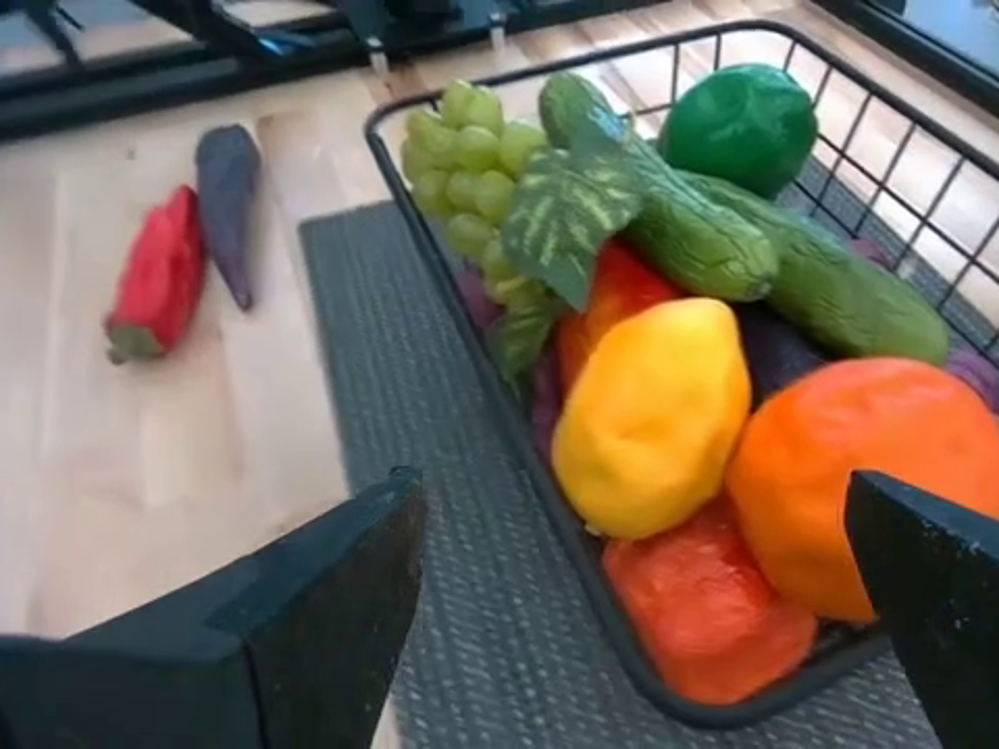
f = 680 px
<question>Does the cucumber at (841, 298) appear on the left or right relative to the tool tip?</question>
<answer>right</answer>
<question>How far forward, along the gripper's axis, is the cucumber at (841, 298) from the tips of the jaws? (Unit: mm) A rough figure will do. Just the number.</question>
<answer>141</answer>
<question>Distance from the jaw tips to the red pepper at (161, 279) along the approach axis? (Unit: mm) A rough figure will do. Just the number.</question>
<answer>277</answer>
<question>Does the red pepper at (161, 279) sit on the left-hand side of the gripper in this picture? Reply YES or NO.</question>
<answer>YES</answer>
